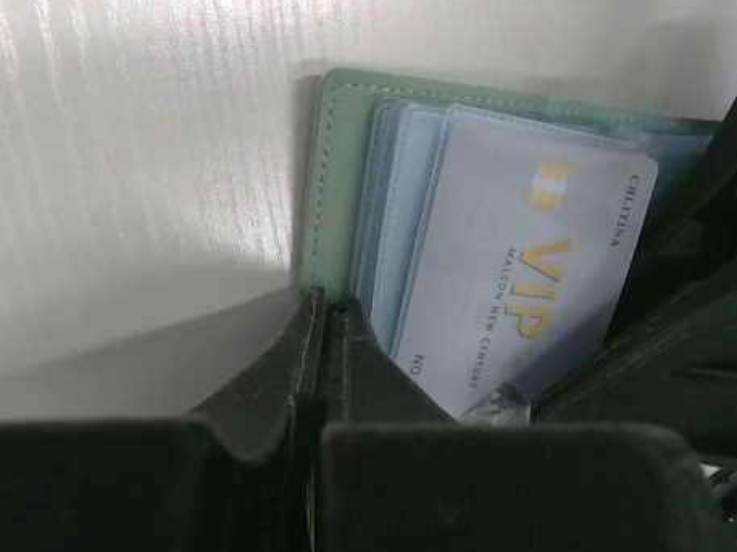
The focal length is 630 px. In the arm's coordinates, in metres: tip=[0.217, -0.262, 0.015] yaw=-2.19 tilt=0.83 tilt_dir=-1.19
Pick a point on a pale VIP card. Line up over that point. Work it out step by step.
Pale VIP card: pixel (534, 217)
Going straight down, the gripper lands at: (329, 308)
Gap right in the picture ≈ 0.033 m
Gap up in the picture ≈ 0.024 m
Picture right, in the arm's axes = (cos(yaw), sin(yaw)) = (cos(-2.19), sin(-2.19)) = (-0.580, -0.814)
Picture up, in the arm's axes = (-sin(yaw), cos(yaw)) = (0.814, -0.580)
Move = gap right × picture right + gap up × picture up = 0.033 × (-0.580, -0.814) + 0.024 × (0.814, -0.580) = (0.000, -0.041) m
New position = tip + move = (0.217, -0.262) + (0.000, -0.041) = (0.217, -0.303) m
Length of the move = √(0.000² + (-0.041)²) = 0.041 m
Lined up before moving (within 0.02 m)? 0.041 ≥ 0.02, so no
